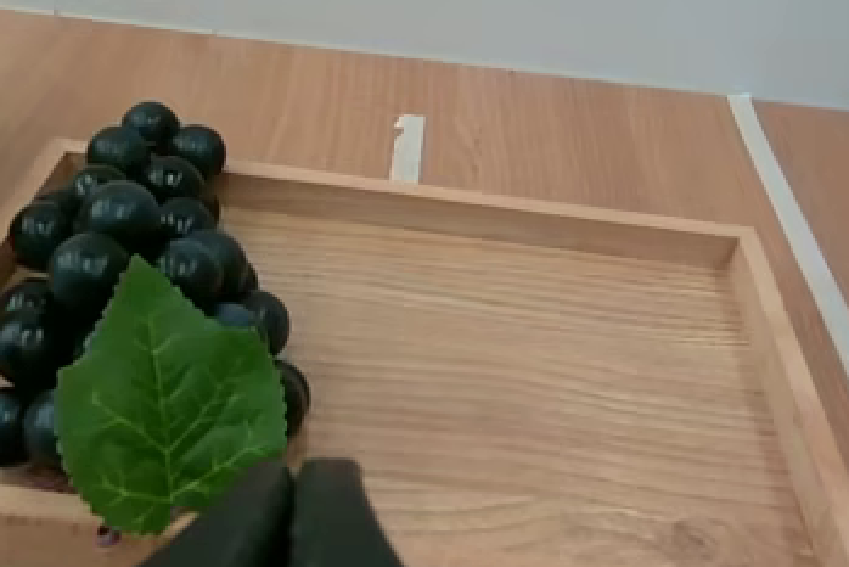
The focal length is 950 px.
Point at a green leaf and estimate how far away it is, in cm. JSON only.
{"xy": [173, 402], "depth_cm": 21.8}
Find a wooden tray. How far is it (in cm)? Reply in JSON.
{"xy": [568, 393], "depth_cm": 28.9}
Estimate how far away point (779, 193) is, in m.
0.409
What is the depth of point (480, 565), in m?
0.222
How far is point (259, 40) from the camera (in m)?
0.477
